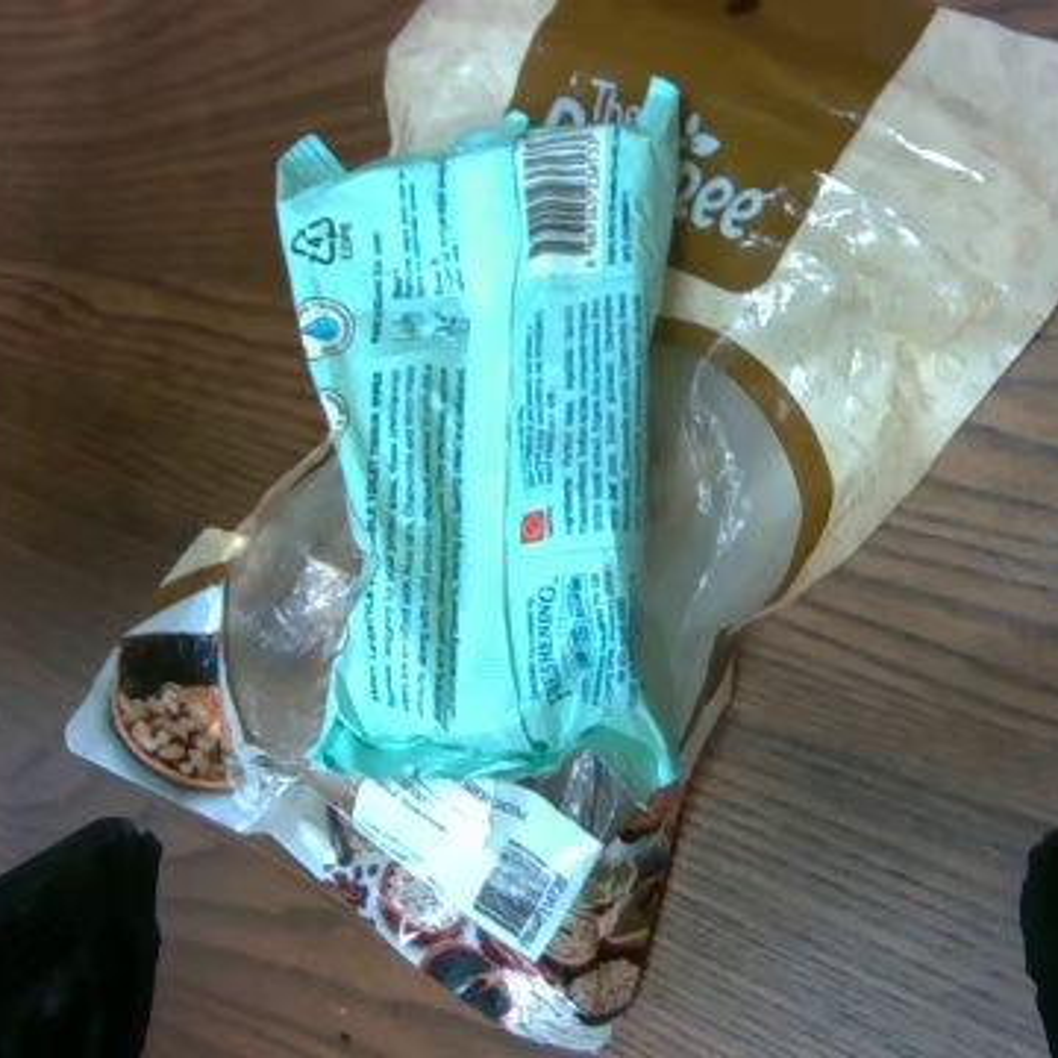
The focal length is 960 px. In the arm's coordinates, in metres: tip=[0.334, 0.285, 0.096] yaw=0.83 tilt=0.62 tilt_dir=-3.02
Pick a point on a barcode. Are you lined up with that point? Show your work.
Barcode: at (559, 201)
Where the gripper would land if lowered straight down: (868, 685)
Gap right in the image ≈ -0.045 m
Gap up in the image ≈ 0.088 m
Image right, in the arm's axes = (cos(yaw), sin(yaw)) = (cos(0.83), sin(0.83)) = (0.675, 0.738)
Image up, in the arm's axes = (-sin(yaw), cos(yaw)) = (-0.738, 0.675)
Move = gap right × image right + gap up × image up = -0.045 × (0.675, 0.738) + 0.088 × (-0.738, 0.675) = (-0.095, 0.026) m
New position = tip + move = (0.334, 0.285) + (-0.095, 0.026) = (0.239, 0.311) m
Distance to move = √((-0.095)² + 0.026²) = 0.098 m
Lined up (within 0.02 m)? 0.098 ≥ 0.02, so no
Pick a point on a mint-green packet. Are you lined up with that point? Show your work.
Mint-green packet: at (480, 442)
Where the gripper would land if lowered straight down: (868, 685)
Gap right in the image ≈ -0.055 m
Gap up in the image ≈ 0.046 m
Image right, in the arm's axes = (cos(yaw), sin(yaw)) = (cos(0.83), sin(0.83)) = (0.675, 0.738)
Image up, in the arm's axes = (-sin(yaw), cos(yaw)) = (-0.738, 0.675)
Move = gap right × image right + gap up × image up = -0.055 × (0.675, 0.738) + 0.046 × (-0.738, 0.675) = (-0.071, -0.010) m
New position = tip + move = (0.334, 0.285) + (-0.071, -0.010) = (0.263, 0.275) m
Distance to move = √((-0.071)² + (-0.010)²) = 0.072 m
Lined up (within 0.02 m)? 0.072 ≥ 0.02, so no
